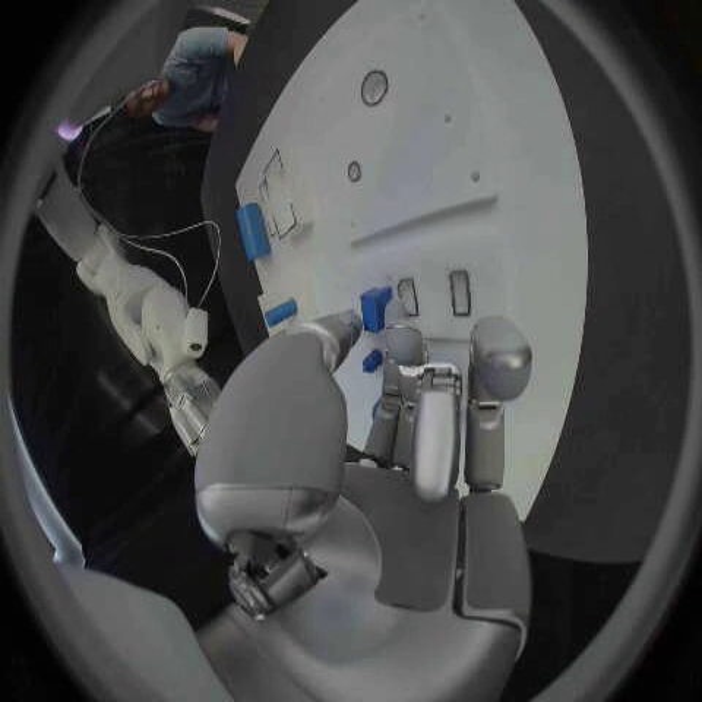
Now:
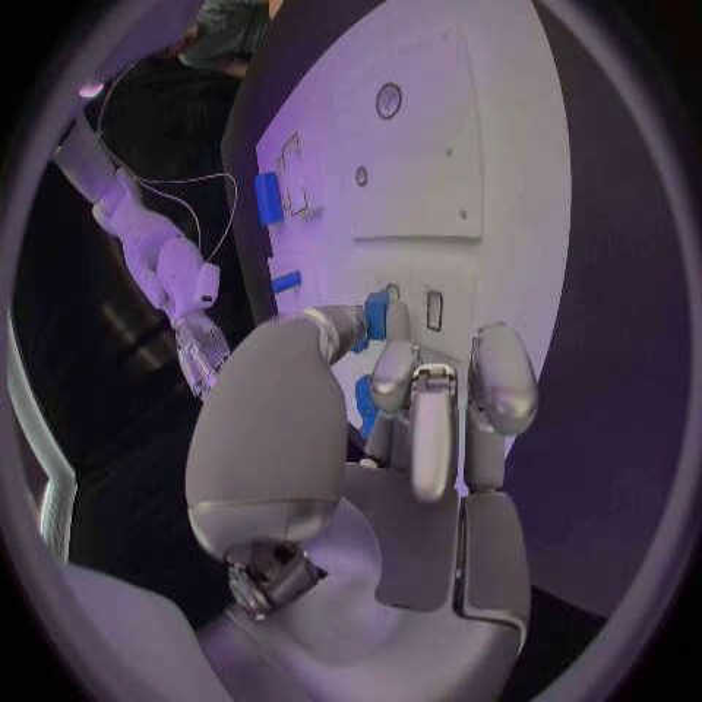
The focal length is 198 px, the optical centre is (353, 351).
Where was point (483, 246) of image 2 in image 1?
[500, 205]
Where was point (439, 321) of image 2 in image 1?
[468, 303]
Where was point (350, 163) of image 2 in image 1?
[340, 162]
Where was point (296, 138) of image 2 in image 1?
[277, 155]
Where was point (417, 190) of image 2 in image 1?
[419, 167]
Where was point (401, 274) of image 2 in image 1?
[412, 264]
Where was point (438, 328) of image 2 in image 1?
[467, 312]
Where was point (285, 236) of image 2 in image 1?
[275, 266]
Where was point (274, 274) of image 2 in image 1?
[265, 309]
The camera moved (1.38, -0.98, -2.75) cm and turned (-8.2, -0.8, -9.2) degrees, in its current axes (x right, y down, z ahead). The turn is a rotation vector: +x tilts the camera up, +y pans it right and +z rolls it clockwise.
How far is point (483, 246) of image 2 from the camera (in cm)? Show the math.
Match in image 1: (500, 205)
Lens distortion: too large to triangulate
Depth ≈ 9.7 cm
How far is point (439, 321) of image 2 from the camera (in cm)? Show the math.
Match in image 1: (468, 303)
Lens distortion: too large to triangulate
Depth ≈ 13.4 cm
